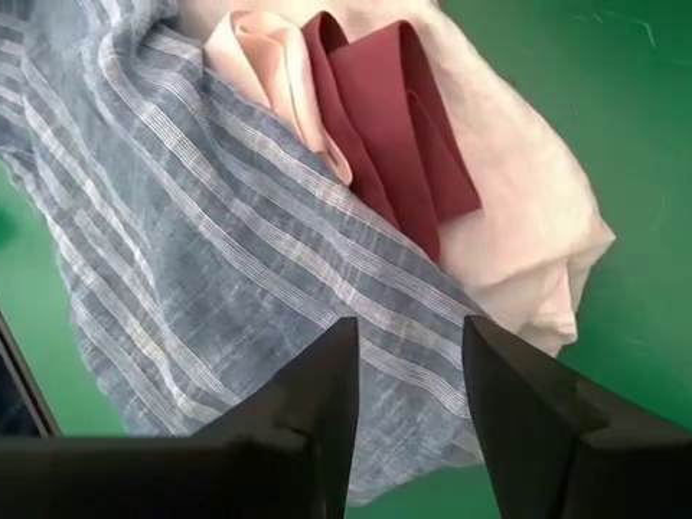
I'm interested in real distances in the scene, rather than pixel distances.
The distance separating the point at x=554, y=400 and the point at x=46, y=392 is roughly 42.3cm.
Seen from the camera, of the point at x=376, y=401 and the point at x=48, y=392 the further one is the point at x=48, y=392.
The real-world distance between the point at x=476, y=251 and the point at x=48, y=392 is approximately 35.9cm.
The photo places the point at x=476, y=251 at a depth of 20.9cm.
